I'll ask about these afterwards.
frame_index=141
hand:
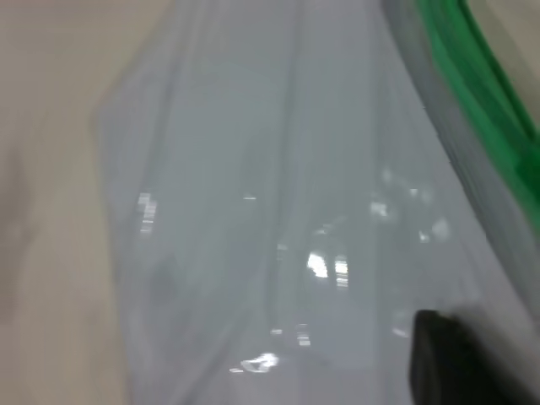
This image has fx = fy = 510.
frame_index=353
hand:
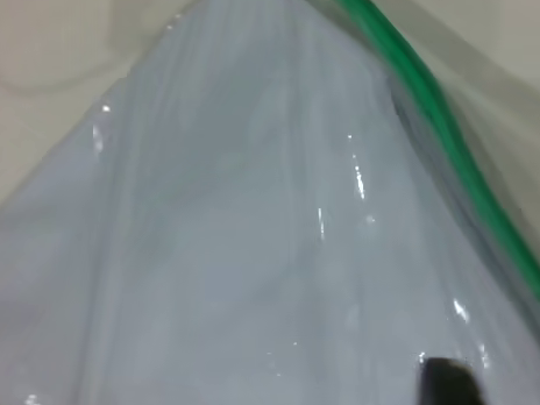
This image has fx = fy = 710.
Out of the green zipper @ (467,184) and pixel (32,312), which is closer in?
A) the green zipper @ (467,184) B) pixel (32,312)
A)
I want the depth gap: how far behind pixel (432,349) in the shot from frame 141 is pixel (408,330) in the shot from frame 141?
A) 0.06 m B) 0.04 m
A)
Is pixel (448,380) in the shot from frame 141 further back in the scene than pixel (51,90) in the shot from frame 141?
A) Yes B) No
B)
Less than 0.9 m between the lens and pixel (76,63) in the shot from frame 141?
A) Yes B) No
A)
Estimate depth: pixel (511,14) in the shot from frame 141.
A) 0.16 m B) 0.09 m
A)
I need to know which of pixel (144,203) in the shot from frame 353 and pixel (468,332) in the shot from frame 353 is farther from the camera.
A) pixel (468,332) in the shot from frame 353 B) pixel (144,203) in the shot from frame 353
B)
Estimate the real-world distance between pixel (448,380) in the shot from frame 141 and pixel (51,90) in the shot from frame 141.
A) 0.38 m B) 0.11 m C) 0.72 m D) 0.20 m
A)
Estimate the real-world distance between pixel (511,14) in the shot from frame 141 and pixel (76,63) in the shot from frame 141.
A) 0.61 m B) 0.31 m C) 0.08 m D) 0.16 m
B)
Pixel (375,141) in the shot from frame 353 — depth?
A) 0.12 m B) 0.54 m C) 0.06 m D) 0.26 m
D)
